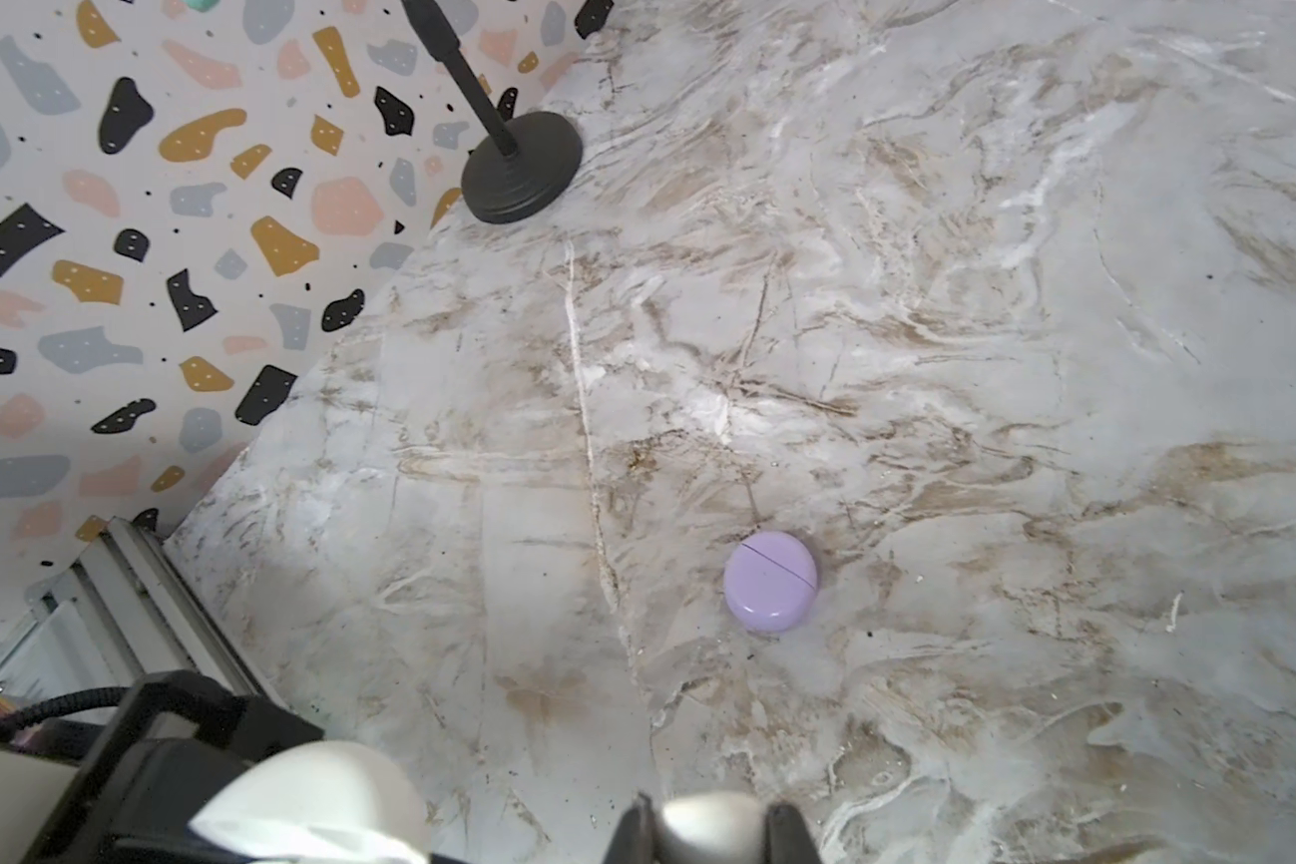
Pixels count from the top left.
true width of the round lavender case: 48 mm.
